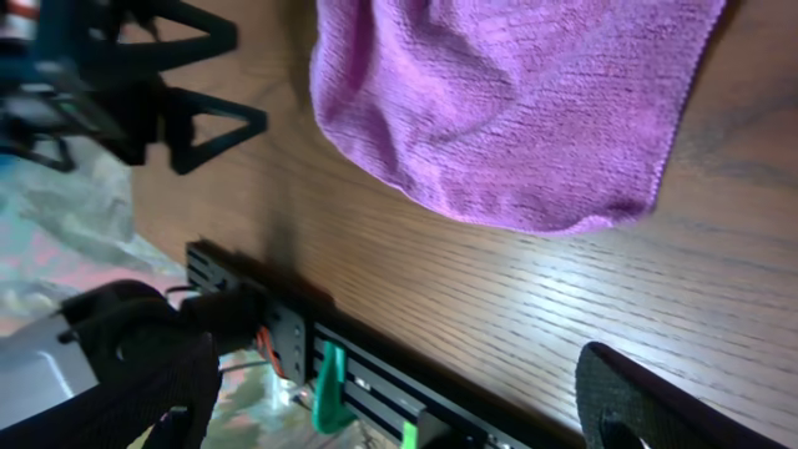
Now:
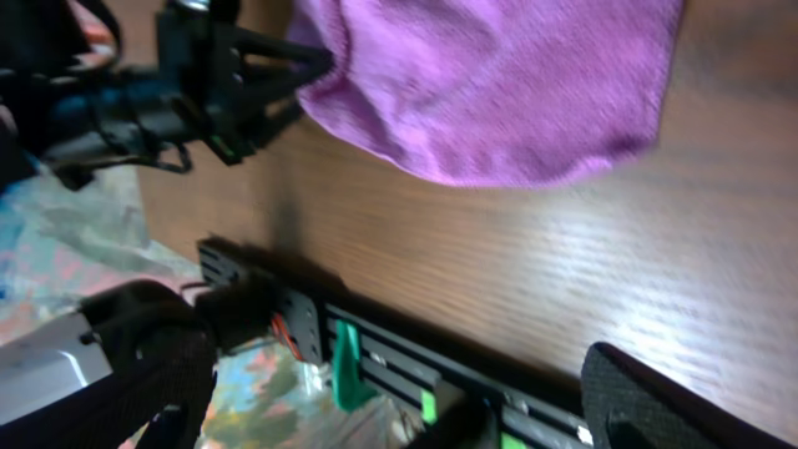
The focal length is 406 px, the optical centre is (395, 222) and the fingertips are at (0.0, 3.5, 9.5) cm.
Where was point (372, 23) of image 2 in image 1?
[398, 52]
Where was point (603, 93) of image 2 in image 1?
[611, 155]
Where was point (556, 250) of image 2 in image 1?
[552, 296]
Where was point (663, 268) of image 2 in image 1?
[654, 327]
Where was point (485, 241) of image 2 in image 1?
[484, 279]
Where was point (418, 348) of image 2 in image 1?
[405, 378]
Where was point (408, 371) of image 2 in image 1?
[392, 399]
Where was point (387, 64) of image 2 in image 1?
[406, 94]
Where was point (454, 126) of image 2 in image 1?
[465, 165]
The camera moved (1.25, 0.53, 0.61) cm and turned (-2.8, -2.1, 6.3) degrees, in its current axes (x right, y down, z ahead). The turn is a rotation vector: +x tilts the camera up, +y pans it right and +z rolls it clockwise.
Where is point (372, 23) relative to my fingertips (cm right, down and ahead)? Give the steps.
In image 1: (398, 52)
Lens distortion: small
With the camera's turn undone = (398, 52) rotated by (2.8, 2.1, -6.3) degrees = (393, 28)
Disparity in x = 393 - 372 = 21 px
Pixels from centre = 393 - 395 = -2 px
Depth = (focal length × move right - pixels from centre × move ahead) / disparity = (406 × 1.25 - (-2) × 0.61) / 21 = (507.5 - (-1.22)) / 21 = 508.72 / 21 = 24.2 cm
Right of the camera = (x - centre x) × depth / focal length = (372 - 395) × 24.2 / 406 = -1.4 cm
Down from the camera = (y - centre y) × depth / focal length = (23 - 222) × 24.2 / 406 = -11.9 cm
Offset = (right, down, depth) - fingertips = (-1.4, -11.9, 24.2) - (0.0, 3.5, 9.5) = (-1.4, -15.4, 14.7) cm
Between the fingers? no
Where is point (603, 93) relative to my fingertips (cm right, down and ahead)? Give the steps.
In image 1: (611, 155)
Lens distortion: small
With the camera's turn undone = (611, 155) rotated by (2.8, 2.1, -6.3) degrees = (623, 108)
Disparity in x = 623 - 603 = 20 px
Pixels from centre = 623 - 395 = 228 px
Depth = (focal length × move right - pixels from centre × move ahead) / disparity = (406 × 1.25 - 228 × 0.61) / 20 = (507.5 - 139.08) / 20 = 368.42 / 20 = 18.4 cm
Right of the camera = (x - centre x) × depth / focal length = (603 - 395) × 18.4 / 406 = 9.4 cm
Down from the camera = (y - centre y) × depth / focal length = (93 - 222) × 18.4 / 406 = -5.8 cm
Offset = (right, down, depth) - fingertips = (9.4, -5.8, 18.4) - (0.0, 3.5, 9.5) = (9.4, -9.3, 8.9) cm
Between the fingers? no
